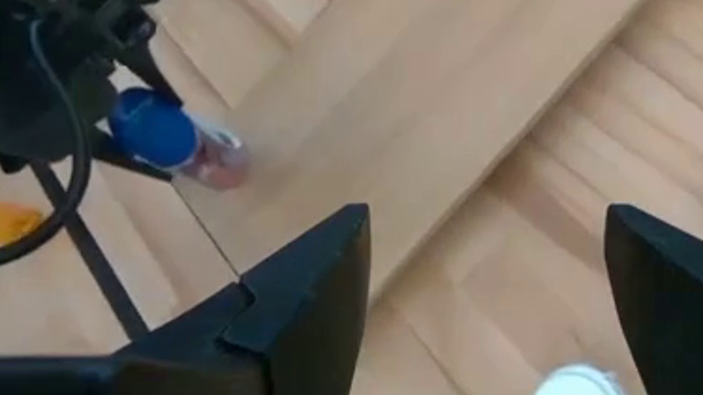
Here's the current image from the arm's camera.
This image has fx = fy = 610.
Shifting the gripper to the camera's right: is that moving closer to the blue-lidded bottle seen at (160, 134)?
no
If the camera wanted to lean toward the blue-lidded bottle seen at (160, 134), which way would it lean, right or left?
left
